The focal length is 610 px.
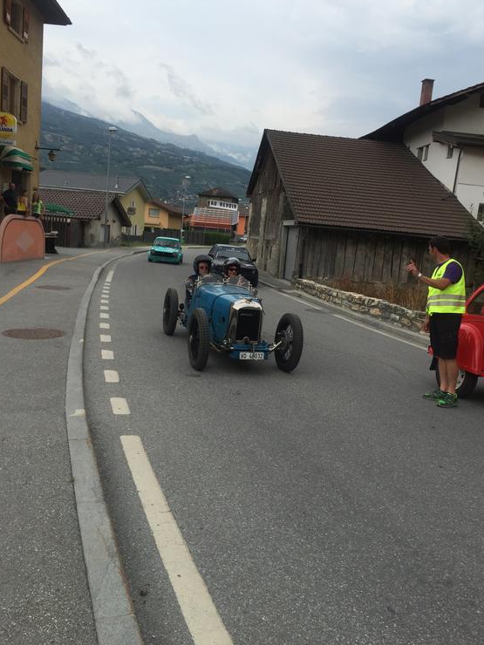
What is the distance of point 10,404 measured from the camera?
5.43 meters

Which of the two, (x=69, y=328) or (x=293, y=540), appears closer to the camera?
(x=293, y=540)

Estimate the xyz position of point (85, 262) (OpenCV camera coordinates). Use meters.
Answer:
(-6.35, -2.42, 24.57)

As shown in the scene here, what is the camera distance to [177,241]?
34145 mm

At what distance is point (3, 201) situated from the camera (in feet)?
67.8

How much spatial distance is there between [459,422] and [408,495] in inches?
94.0

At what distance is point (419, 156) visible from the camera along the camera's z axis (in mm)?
32010

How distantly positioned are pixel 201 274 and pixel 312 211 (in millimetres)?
17553

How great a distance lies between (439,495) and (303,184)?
24.5 metres

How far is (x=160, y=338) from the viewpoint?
32.1 feet

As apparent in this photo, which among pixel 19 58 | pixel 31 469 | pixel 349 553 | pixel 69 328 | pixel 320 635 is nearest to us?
pixel 320 635

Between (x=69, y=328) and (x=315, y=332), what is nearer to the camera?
(x=69, y=328)

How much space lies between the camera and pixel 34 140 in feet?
90.3

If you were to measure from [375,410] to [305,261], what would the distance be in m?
20.4

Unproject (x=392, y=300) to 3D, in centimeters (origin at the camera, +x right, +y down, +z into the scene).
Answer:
(403, -59, 1619)

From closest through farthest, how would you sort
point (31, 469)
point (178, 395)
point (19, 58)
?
1. point (31, 469)
2. point (178, 395)
3. point (19, 58)

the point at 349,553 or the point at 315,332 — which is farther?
the point at 315,332

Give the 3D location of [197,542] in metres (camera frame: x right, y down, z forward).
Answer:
(-0.24, 1.20, 3.29)

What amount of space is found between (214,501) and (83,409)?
2.03 meters

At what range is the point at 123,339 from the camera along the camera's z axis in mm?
9389

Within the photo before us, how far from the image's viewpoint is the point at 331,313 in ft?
53.9

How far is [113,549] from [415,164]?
1234 inches

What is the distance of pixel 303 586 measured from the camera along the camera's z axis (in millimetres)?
2948
